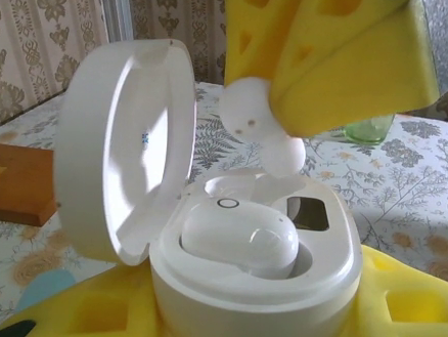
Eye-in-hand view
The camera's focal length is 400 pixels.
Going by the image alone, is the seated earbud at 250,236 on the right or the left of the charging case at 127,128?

right

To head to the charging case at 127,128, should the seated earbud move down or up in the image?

up

